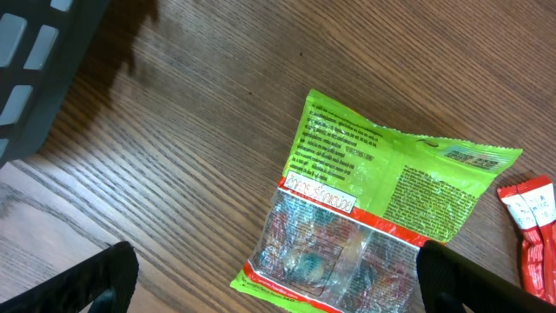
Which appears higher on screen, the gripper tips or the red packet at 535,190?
the red packet at 535,190
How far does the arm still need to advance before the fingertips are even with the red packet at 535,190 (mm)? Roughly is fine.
101
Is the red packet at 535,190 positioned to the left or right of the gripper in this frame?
right
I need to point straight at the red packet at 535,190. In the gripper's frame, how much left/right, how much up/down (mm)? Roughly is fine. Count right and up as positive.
(187, -39)
